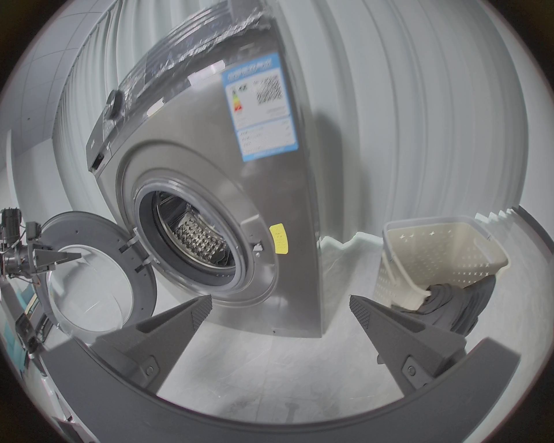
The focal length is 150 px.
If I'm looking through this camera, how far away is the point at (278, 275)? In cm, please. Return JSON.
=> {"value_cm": 27.9}
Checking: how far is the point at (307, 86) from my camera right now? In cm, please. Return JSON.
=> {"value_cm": 52.2}
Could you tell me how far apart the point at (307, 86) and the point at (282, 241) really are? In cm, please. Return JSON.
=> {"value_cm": 70.9}
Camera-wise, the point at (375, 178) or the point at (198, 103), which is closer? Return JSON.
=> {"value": "point at (198, 103)"}
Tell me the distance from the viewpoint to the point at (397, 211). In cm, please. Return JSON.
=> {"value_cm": 72.3}
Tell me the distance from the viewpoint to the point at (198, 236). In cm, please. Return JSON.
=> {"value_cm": 62.9}
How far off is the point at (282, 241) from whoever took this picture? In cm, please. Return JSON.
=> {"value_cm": 23.1}
